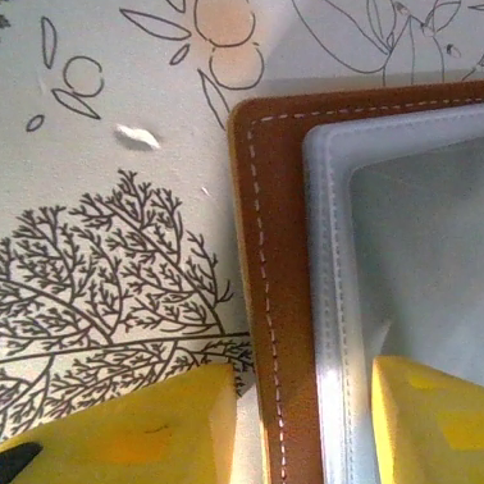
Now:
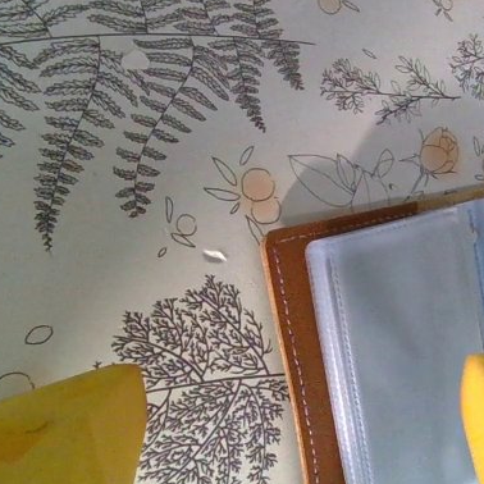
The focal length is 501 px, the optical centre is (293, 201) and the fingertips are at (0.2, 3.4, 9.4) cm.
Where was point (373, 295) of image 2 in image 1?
[401, 225]
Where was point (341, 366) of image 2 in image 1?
[340, 334]
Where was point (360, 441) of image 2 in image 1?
[347, 435]
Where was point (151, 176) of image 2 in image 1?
out of view
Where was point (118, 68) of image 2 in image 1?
out of view
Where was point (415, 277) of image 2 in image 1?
[473, 203]
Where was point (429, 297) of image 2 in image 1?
out of view
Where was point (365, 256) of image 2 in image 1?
[397, 163]
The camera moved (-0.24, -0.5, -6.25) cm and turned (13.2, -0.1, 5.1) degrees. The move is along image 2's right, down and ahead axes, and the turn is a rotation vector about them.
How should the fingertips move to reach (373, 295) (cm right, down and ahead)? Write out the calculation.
Match in image 1: (401, 225)
Lens distortion: small
With the camera's turn undone = (401, 225) rotated by (-13.2, 0.1, -5.1) degrees = (413, 334)
Parallax in x = 413 − 373 = 40 px
Pixels from centre = 413 − 293 = 120 px
Depth = (focal length × move right − pixels from centre × move ahead) / parallax = (501 × (-0.24) − 120 × (-6.25)) / 40 = (-120.24 − (-750)) / 40 = 629.76 / 40 = 15.7 cm
Right of the camera = (x − centre x) × depth / focal length = (373 − 293) × 15.7 / 501 = 2.5 cm
Down from the camera = (y − centre y) × depth / focal length = (295 − 201) × 15.7 / 501 = 2.9 cm
From the fingertips = (right, down, depth) − fingertips = (2.5, 2.9, 15.7) − (0.2, 3.4, 9.4) = (2.3, -0.5, 6.3) cm
Between the fingers? no
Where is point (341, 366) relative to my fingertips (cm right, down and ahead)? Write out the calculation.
Match in image 1: (340, 334)
Lens distortion: small
With the camera's turn undone = (340, 334) rotated by (-13.2, 0.1, -5.1) degrees = (364, 463)
Parallax in y = 463 − 366 = 97 px
Pixels from centre = 463 − 201 = 262 px
Depth = (focal length × move down − pixels from centre × move ahead) / parallax = (501 × (-0.5) − 262 × (-6.25)) / 97 = (-250.5 − (-1637.5)) / 97 = 1387 / 97 = 14.3 cm
Right of the camera = (x − centre x) × depth / focal length = (341 − 293) × 14.3 / 501 = 1.4 cm
Down from the camera = (y − centre y) × depth / focal length = (366 − 201) × 14.3 / 501 = 4.7 cm
From the fingertips = (right, down, depth) − fingertips = (1.4, 4.7, 14.3) − (0.2, 3.4, 9.4) = (1.2, 1.3, 4.9) cm
Between the fingers? no
